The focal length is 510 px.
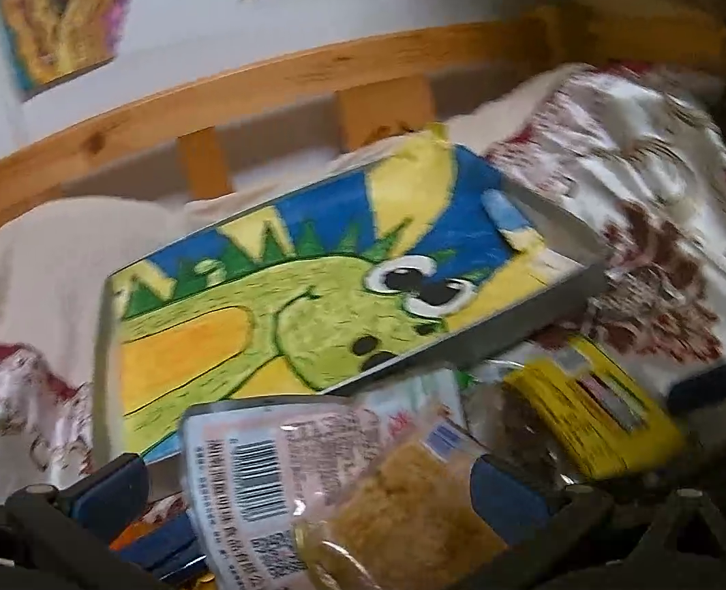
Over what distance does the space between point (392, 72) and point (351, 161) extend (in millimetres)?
136

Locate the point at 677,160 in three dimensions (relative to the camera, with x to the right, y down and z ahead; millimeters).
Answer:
(278, -122, 370)

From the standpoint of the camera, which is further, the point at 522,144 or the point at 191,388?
the point at 522,144

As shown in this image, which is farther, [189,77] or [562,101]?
[189,77]

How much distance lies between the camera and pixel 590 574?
0.059 metres

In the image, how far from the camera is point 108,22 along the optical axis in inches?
18.74

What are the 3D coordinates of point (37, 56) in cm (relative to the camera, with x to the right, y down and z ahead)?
(-37.0, -29.2, 45.6)

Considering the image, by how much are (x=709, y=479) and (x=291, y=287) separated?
342mm

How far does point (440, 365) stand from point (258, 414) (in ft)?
0.417

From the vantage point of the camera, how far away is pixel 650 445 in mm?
193

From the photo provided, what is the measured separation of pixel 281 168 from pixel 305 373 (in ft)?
1.094

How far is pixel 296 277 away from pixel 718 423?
1.078 feet

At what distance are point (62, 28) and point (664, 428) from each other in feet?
2.182

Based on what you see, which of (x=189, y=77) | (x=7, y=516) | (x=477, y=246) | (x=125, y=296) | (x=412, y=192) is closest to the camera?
(x=7, y=516)

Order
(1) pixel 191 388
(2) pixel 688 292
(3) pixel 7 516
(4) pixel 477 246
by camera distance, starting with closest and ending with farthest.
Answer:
1. (3) pixel 7 516
2. (2) pixel 688 292
3. (1) pixel 191 388
4. (4) pixel 477 246

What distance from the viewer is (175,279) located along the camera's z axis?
1.452 ft

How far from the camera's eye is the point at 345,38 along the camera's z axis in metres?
0.591

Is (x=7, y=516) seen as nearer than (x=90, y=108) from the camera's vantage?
Yes

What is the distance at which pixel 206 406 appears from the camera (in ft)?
0.605

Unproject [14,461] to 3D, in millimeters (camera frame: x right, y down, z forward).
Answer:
(-235, 110, 270)

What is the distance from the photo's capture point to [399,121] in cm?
59.0

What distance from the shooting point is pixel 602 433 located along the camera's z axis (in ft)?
0.678

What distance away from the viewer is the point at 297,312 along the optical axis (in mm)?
383
